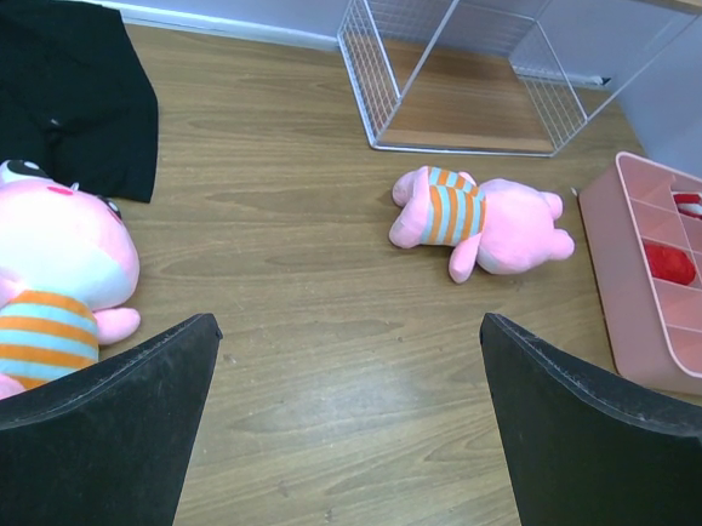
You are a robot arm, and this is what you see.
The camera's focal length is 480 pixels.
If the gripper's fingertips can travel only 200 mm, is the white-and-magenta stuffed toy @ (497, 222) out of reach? Yes.
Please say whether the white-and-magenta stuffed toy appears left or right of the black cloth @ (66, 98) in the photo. Right.
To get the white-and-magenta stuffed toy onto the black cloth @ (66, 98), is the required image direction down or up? Up.
